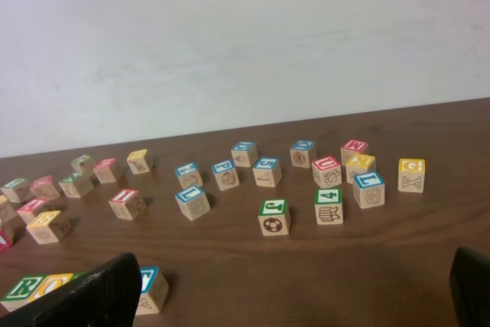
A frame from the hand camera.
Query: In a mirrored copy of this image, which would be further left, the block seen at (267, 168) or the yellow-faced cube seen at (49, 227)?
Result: the block
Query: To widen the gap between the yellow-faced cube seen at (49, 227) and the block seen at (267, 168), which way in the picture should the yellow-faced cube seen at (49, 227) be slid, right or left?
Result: left
